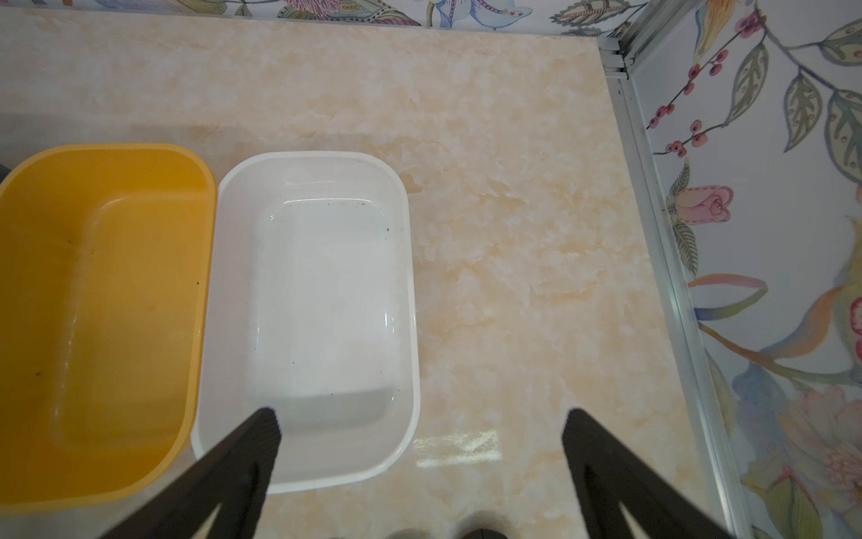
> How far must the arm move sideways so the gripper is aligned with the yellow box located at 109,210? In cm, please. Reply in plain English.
The sideways correction needed to align the end effector with the yellow box located at 109,210 is 30.9 cm to the left.
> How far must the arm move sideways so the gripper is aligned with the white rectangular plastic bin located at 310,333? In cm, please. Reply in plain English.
The sideways correction needed to align the end effector with the white rectangular plastic bin located at 310,333 is 11.1 cm to the left.
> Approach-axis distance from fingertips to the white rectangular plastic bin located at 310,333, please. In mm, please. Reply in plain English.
The forward offset of the white rectangular plastic bin located at 310,333 from the gripper's fingertips along the approach axis is 169 mm.
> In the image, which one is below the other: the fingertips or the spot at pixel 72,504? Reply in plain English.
In the image, the spot at pixel 72,504 is below the fingertips.
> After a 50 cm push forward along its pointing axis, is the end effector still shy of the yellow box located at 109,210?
no
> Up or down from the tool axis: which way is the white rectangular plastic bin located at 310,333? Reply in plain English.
For pointing at the white rectangular plastic bin located at 310,333, the required vertical shift in the end effector's frame is down.
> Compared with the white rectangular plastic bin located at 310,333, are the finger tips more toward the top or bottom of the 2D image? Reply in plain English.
The finger tips are closer to the bottom edge than the white rectangular plastic bin located at 310,333.
